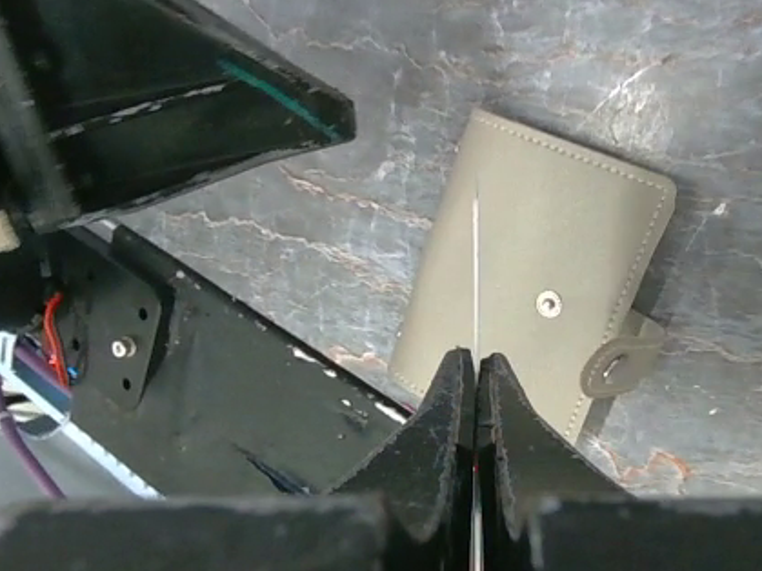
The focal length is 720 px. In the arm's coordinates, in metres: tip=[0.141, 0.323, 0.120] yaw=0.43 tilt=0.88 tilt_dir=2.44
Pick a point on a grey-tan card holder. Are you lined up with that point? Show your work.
Grey-tan card holder: at (571, 215)
Spot straight below the gripper: (606, 312)
Error right in the picture ~ -0.011 m
Error up in the picture ~ 0.031 m
Picture right, in the arm's axes = (cos(yaw), sin(yaw)) = (cos(0.43), sin(0.43)) = (0.909, 0.417)
Picture up, in the arm's axes = (-sin(yaw), cos(yaw)) = (-0.417, 0.909)
Move = error right * picture right + error up * picture up = -0.011 * (0.909, 0.417) + 0.031 * (-0.417, 0.909) = (-0.023, 0.024) m
New position = tip + move = (0.141, 0.323) + (-0.023, 0.024) = (0.118, 0.347) m
Length of the move = sqrt((-0.023)**2 + 0.024**2) = 0.033 m
Lined up (within 0.02 m)? 0.033 >= 0.02, so no
